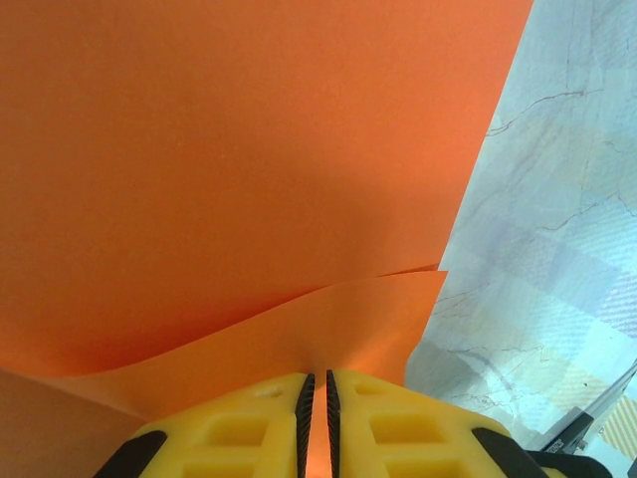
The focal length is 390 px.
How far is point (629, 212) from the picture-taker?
0.195m

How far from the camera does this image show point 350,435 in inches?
2.42

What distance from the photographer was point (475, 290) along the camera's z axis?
127 millimetres

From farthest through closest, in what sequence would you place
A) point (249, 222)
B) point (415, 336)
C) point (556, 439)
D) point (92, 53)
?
point (556, 439) → point (415, 336) → point (249, 222) → point (92, 53)

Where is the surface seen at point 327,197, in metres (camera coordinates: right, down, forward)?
(0.003, -0.008, 0.072)

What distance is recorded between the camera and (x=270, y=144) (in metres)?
0.061

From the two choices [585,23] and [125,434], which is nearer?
[125,434]

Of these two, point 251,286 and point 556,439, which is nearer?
point 251,286

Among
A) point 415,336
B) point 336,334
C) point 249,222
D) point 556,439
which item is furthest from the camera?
point 556,439

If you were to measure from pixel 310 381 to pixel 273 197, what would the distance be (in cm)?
4.4

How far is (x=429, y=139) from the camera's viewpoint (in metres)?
0.082

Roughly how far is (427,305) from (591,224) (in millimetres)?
109

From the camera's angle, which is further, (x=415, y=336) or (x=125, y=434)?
(x=415, y=336)

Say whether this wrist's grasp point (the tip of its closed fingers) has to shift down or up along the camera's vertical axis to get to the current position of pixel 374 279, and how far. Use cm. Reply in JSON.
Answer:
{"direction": "up", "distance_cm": 2.6}

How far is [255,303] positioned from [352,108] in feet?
0.129

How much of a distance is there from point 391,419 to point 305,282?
3.0 cm

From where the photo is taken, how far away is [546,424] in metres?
0.317

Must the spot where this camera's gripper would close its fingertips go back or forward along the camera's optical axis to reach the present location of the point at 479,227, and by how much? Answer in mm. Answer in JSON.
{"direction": "forward", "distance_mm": 18}

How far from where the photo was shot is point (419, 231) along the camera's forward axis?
94mm

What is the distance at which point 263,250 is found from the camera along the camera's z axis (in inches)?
2.72

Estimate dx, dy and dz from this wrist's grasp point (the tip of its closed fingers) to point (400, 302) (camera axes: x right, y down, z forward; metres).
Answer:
(0.022, -0.019, 0.009)

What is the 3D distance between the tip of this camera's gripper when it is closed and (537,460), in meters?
0.075

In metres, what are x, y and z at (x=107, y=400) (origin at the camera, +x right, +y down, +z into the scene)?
(-0.033, 0.026, 0.063)

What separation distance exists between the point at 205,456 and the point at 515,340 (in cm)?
15.8

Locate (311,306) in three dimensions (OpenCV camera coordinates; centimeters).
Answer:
(0.0, 1.4, 8.2)

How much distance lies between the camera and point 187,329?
0.067 metres
